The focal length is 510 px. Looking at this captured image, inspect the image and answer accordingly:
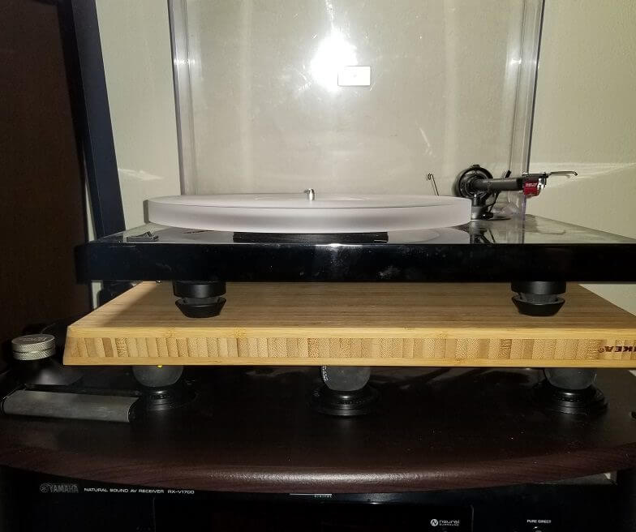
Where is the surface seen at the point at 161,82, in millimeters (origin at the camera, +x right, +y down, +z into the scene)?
(-275, -322, 897)

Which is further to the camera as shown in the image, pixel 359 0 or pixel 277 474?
pixel 359 0

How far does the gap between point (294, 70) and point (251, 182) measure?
8.0 inches

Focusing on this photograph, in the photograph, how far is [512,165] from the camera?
0.89 metres

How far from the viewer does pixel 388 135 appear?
888 millimetres

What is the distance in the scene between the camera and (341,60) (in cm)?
86

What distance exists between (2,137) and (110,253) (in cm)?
34

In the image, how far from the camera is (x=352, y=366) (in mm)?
534

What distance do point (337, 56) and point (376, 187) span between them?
0.75 feet

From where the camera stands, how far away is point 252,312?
55cm

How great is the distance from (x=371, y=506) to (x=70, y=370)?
37cm

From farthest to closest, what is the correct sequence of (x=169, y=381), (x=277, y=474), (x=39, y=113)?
(x=39, y=113)
(x=169, y=381)
(x=277, y=474)

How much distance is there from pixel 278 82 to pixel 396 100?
0.20 meters

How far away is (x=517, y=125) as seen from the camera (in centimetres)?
88

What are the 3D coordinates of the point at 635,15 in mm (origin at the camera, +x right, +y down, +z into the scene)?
(527, -416, 851)

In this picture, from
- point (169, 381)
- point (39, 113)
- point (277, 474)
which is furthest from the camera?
point (39, 113)

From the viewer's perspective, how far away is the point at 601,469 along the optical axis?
0.49 meters

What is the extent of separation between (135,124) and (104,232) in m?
0.23

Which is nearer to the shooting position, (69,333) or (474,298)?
(69,333)

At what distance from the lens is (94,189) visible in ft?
2.68

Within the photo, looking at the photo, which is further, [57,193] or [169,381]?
[57,193]

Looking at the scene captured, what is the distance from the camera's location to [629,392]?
62 cm

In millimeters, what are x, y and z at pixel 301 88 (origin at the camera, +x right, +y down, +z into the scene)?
(-28, -301, 871)
